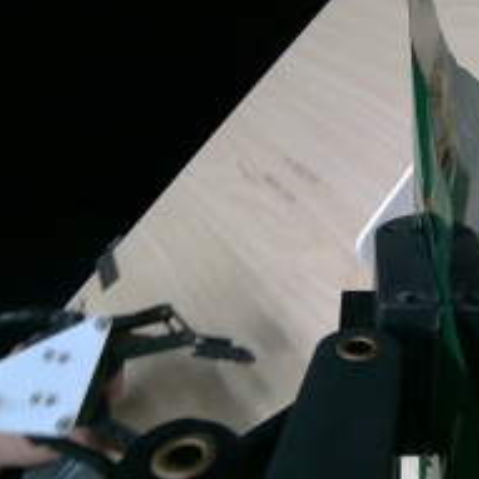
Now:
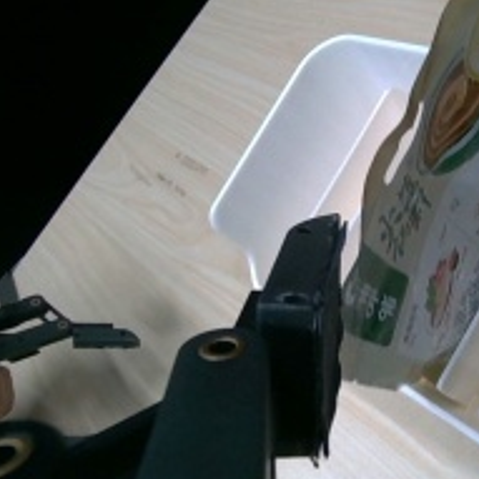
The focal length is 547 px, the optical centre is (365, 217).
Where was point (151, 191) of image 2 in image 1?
[259, 193]
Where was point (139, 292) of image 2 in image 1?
[245, 291]
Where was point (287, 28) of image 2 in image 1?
[407, 47]
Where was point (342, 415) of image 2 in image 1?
hidden
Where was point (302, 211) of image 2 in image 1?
hidden
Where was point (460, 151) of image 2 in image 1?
moved
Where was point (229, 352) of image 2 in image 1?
on the gripper
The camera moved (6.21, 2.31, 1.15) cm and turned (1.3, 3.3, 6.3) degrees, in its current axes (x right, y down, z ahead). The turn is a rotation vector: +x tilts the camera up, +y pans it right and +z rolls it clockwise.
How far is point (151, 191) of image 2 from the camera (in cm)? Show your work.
Match in image 1: (259, 193)
Lens distortion: small
With the camera's turn undone = (259, 193) rotated by (-1.3, -3.3, -6.3) degrees = (225, 219)
Shift in x = 225 - 151 = 74 px
Pixels from centre = 225 - 365 = -140 px
Depth = (focal length × move right - pixels from centre × move ahead) / shift = (547 × 6.21 - (-140) × 1.15) / 74 = (3396.87 - (-161)) / 74 = 3557.87 / 74 = 48.1 cm
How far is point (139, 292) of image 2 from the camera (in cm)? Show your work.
Match in image 1: (245, 291)
Lens distortion: small
With the camera's turn undone = (245, 291) rotated by (-1.3, -3.3, -6.3) degrees = (221, 320)
Shift in x = 221 - 139 = 82 px
Pixels from centre = 221 - 365 = -144 px
Depth = (focal length × move right - pixels from centre × move ahead) / shift = (547 × 6.21 - (-144) × 1.15) / 82 = (3396.87 - (-165.6)) / 82 = 3562.47 / 82 = 43.4 cm
